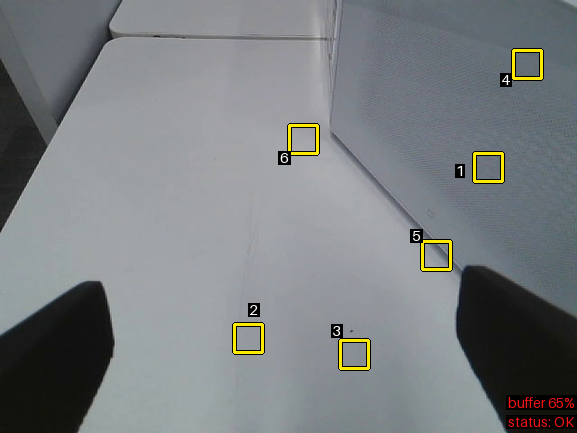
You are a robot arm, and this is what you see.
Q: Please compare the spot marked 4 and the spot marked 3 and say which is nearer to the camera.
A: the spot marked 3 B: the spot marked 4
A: B
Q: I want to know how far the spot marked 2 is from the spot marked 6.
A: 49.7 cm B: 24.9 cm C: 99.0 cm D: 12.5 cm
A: B
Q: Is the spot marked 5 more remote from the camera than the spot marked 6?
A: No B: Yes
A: A
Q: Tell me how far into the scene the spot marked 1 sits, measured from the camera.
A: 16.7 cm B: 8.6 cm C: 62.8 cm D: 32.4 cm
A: D
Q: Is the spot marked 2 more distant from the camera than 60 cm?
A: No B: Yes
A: A
